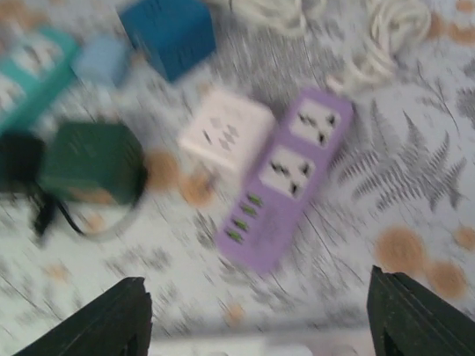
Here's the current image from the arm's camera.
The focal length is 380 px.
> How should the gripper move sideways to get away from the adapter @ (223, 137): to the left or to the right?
Right.
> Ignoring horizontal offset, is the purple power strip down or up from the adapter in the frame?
Down.
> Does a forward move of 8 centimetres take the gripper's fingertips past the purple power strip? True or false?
False.
